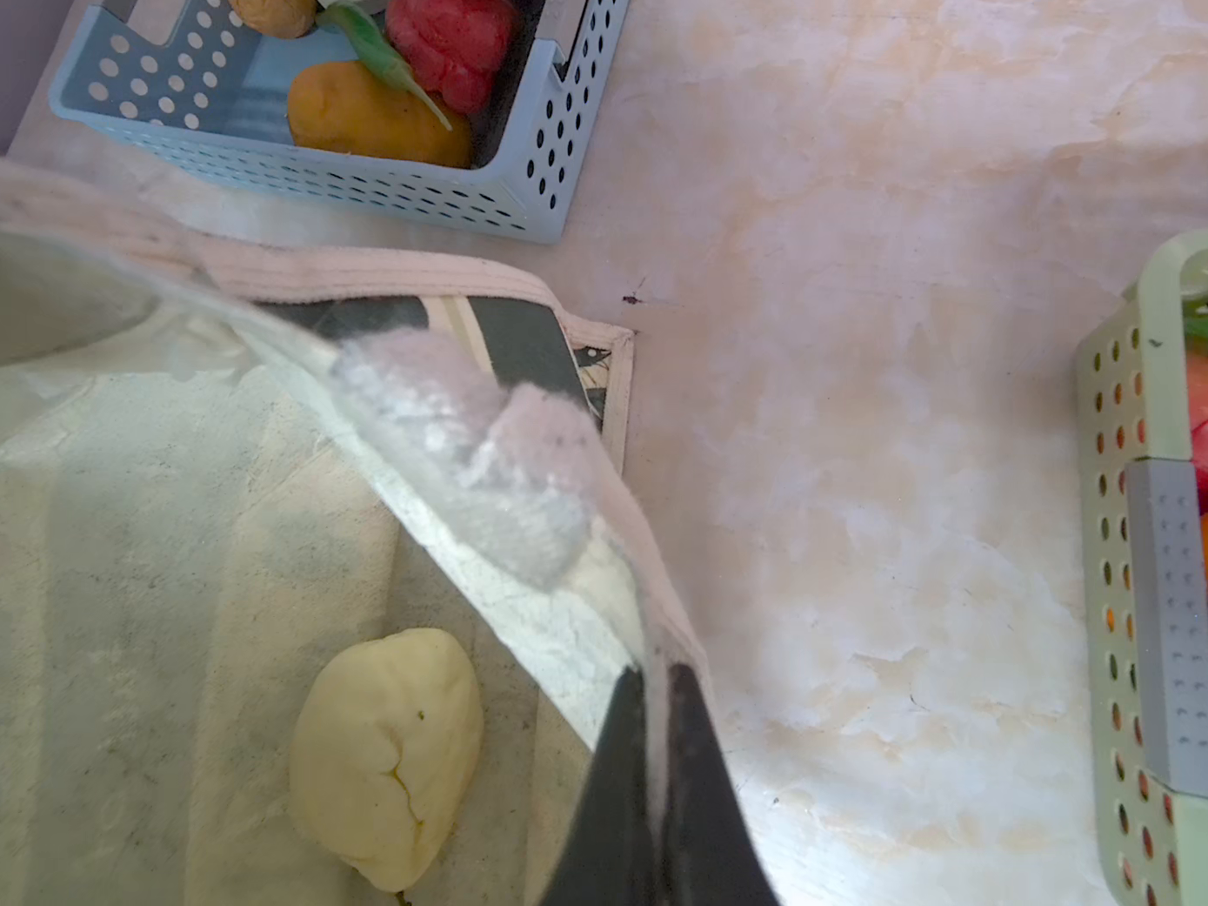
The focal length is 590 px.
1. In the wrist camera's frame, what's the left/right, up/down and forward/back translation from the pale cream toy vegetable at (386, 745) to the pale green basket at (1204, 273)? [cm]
27.1 right, 15.7 up, 3.0 back
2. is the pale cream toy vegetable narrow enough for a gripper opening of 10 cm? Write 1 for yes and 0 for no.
1
